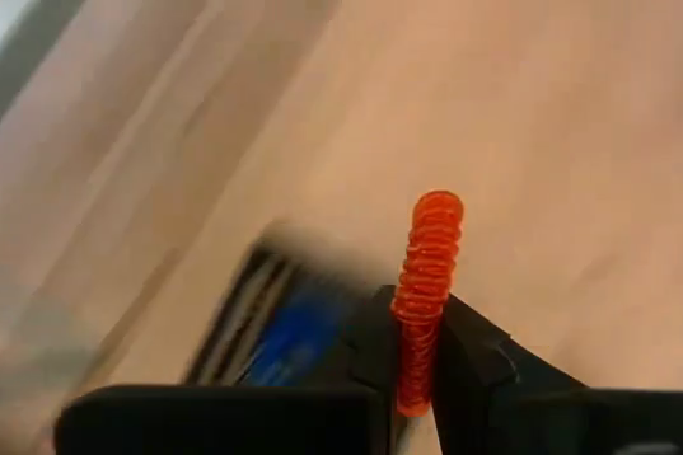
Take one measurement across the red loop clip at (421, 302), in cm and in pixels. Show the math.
Physical span ≈ 1.1 cm
Edges: (394, 298), (444, 306)
Span in pixels = √((444 − 394)² + (306 − 298)²) = 51 px
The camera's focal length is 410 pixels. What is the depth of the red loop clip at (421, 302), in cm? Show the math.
Depth = focal length × physical span ÷ span in pixels = 410 × 1.1 ÷ 51 = 8.8 cm
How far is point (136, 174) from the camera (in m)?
0.29
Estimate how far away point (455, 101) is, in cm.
28.7
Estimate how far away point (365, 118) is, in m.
0.29
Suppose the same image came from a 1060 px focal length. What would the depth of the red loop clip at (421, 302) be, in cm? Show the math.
Depth = focal length × physical span ÷ span in pixels = 1060 × 1.1 ÷ 51 = 22.9 cm
